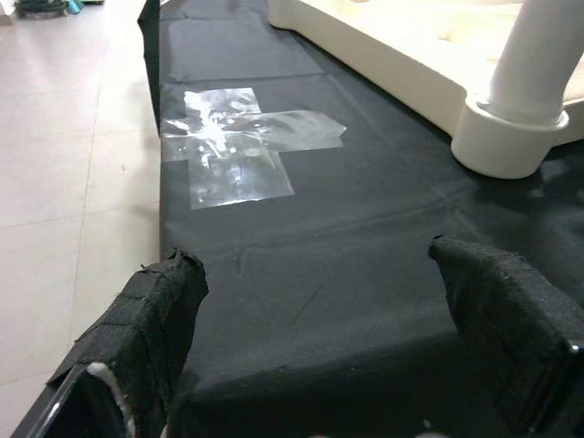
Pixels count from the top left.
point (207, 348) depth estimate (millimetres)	138
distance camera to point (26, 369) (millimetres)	815
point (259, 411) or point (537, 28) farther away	point (537, 28)
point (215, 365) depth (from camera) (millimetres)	133
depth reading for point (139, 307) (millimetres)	70
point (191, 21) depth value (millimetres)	465
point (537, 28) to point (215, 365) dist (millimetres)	225
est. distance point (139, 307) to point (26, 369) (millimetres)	996
